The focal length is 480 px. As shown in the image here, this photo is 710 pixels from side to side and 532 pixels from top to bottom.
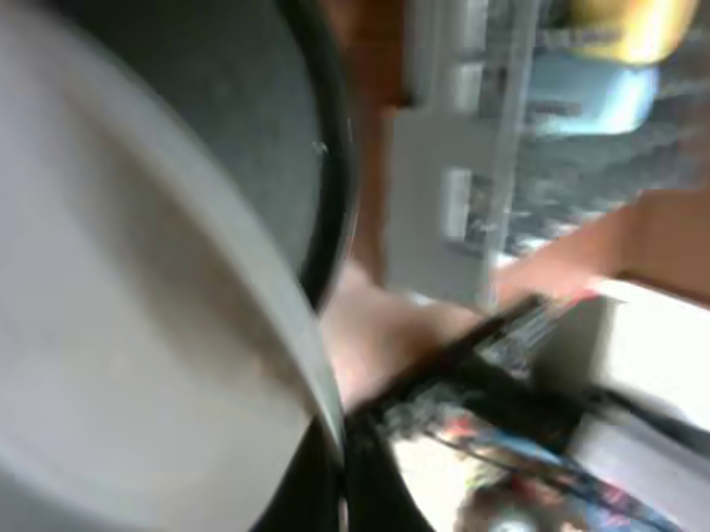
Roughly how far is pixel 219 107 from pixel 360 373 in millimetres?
286

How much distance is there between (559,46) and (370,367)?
356 mm

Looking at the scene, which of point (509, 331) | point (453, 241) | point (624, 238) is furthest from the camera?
point (624, 238)

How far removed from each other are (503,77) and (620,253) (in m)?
0.694

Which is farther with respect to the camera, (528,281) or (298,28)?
(528,281)

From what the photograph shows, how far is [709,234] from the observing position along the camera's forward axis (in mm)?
772

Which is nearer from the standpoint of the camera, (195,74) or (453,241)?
(195,74)

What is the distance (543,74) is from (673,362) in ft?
6.767

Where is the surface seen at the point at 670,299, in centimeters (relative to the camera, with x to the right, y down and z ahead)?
(54.4, 5.7, 83.0)

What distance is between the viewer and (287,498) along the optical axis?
0.202 ft

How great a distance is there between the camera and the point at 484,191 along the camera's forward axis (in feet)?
1.152

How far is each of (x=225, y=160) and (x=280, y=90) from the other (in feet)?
0.191

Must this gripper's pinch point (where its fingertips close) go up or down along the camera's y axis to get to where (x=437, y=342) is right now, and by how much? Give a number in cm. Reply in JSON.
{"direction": "down", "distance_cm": 5.3}

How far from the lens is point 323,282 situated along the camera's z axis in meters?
0.377

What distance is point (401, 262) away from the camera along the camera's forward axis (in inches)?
16.67

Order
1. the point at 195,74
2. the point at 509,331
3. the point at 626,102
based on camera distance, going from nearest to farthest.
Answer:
the point at 195,74 → the point at 626,102 → the point at 509,331

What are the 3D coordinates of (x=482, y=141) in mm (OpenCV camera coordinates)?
(90, -88, 339)

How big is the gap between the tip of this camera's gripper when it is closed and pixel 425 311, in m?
0.427

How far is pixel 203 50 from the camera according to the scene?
10.57 inches

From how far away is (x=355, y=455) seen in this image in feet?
0.241

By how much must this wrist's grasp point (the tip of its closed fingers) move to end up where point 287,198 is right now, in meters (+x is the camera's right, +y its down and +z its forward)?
(-0.045, -0.082, 0.248)

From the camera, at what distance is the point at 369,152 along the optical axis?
386mm

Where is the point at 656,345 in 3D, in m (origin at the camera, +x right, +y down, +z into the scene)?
(1.304, 0.342, 2.088)

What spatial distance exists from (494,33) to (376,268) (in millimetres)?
210

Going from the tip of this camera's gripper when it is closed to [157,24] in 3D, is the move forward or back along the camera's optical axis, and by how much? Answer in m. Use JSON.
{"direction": "forward", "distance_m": 0.153}

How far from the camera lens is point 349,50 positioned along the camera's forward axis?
0.341m
